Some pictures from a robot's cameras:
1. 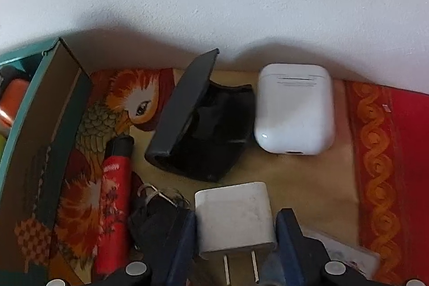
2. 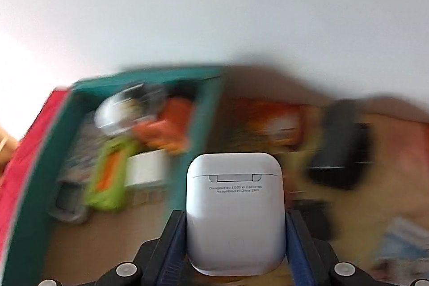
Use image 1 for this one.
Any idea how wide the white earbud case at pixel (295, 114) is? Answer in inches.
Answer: 1.7 inches.
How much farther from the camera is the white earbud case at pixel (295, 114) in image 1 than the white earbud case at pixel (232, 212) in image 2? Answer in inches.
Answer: 1.6 inches.
